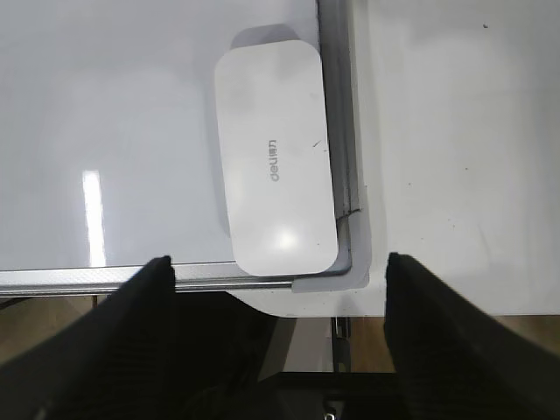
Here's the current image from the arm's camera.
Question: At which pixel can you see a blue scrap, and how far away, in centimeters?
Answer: There isn't a blue scrap in this view.

Question: Depth estimate for the eraser, please.
Answer: Estimated at 23.5cm.

